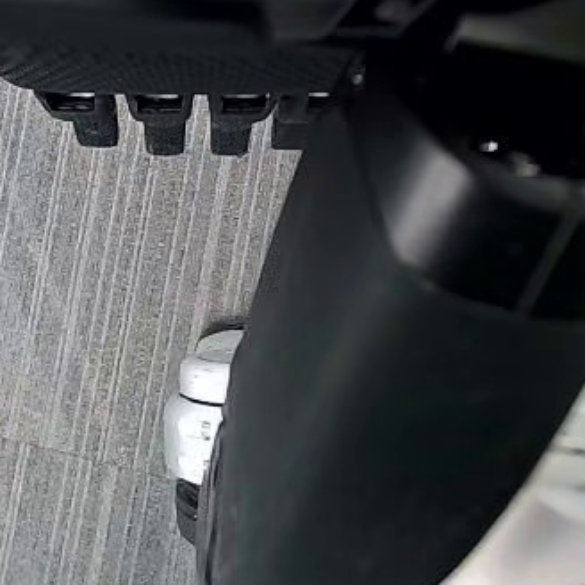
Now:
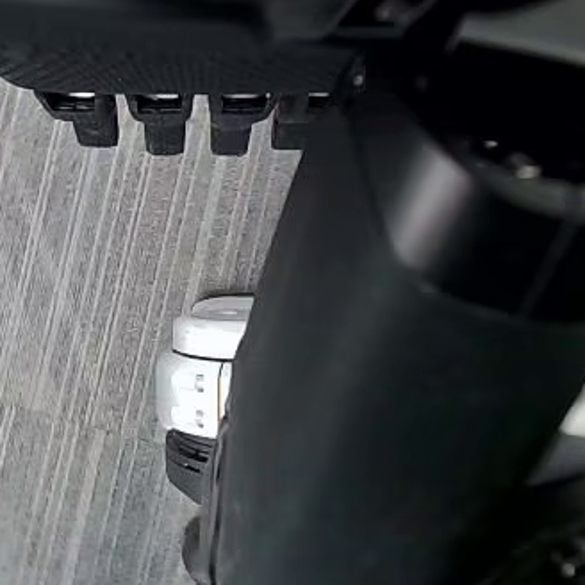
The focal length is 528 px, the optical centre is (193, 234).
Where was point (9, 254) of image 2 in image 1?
[18, 293]
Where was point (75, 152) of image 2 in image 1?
[78, 189]
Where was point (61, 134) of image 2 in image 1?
[63, 173]
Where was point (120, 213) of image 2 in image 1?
[123, 247]
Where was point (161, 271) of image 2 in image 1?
[166, 304]
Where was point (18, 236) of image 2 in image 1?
[26, 275]
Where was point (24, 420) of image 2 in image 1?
[38, 457]
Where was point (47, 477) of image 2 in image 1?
[62, 514]
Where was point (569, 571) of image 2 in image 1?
out of view
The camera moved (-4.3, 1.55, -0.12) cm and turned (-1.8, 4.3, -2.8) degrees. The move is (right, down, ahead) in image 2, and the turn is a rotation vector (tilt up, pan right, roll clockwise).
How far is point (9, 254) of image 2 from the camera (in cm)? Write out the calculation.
In image 1: (18, 293)
Lens distortion: small
Without the rotation = (18, 293) rotated by (1.8, -4.3, 2.8) degrees = (-29, 268)
Disparity in x = -29 - 9 = -38 px
Pixels from centre = -29 - 193 = -222 px
Depth = (focal length * move right - pixels from centre * move ahead) / disparity = (528 * (-4.3) - (-222) * (-0.12)) / (-38) = (-2270.4 - 26.64) / (-38) = -2297.04 / (-38) = 60.4 cm
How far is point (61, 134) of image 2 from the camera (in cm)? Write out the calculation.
In image 1: (63, 173)
Lens distortion: small
Without the rotation = (63, 173) rotated by (1.8, -4.3, 2.8) degrees = (23, 147)
Disparity in x = 23 - 61 = -38 px
Pixels from centre = 23 - 193 = -170 px
Depth = (focal length * move right - pixels from centre * move ahead) / disparity = (528 * (-4.3) - (-170) * (-0.12)) / (-38) = (-2270.4 - 20.4) / (-38) = -2290.8 / (-38) = 60.3 cm
